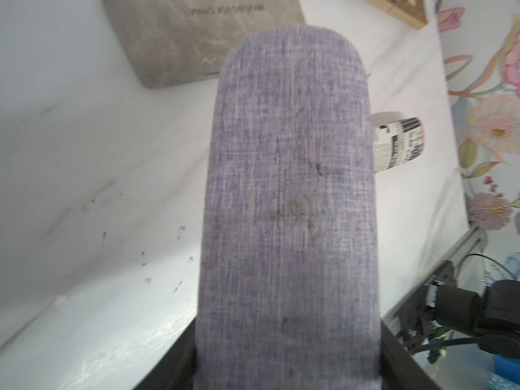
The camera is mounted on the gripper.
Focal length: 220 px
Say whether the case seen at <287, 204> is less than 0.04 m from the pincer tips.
No

